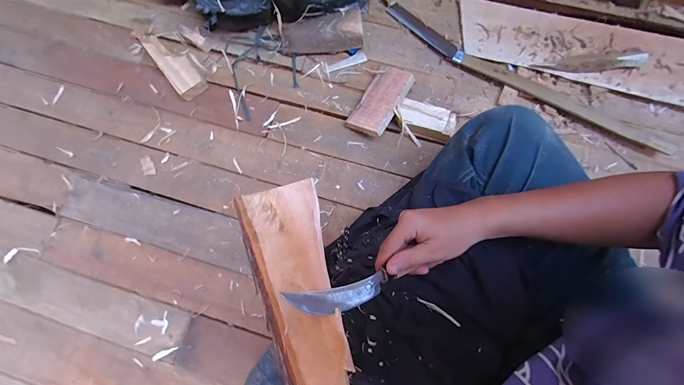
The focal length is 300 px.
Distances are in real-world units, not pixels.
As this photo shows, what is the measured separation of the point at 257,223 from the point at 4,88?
2.610 feet

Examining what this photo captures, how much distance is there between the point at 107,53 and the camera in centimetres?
67.9

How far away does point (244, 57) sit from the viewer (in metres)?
0.67

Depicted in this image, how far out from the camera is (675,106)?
576 millimetres

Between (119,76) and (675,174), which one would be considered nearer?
(675,174)

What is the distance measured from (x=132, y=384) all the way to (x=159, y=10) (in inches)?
31.37

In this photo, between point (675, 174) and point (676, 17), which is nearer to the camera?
point (675, 174)

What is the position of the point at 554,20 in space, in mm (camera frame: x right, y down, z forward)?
(442, -357, 626)

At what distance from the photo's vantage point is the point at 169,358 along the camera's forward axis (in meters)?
0.54

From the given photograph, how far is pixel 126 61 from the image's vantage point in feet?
2.21

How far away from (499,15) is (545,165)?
0.42 meters

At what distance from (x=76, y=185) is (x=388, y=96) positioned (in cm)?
66.7

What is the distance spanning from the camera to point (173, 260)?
0.58 meters

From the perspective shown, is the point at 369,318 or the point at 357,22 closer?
the point at 369,318

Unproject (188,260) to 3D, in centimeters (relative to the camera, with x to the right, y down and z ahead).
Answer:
(-29.8, 13.2, 58.3)

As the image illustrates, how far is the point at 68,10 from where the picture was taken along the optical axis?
72.9cm

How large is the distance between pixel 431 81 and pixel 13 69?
929 mm

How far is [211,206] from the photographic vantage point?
60.3 cm

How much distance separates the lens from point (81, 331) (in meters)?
0.56

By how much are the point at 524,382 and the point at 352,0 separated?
703 millimetres

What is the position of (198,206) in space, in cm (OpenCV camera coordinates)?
(-28.7, 2.9, 60.2)
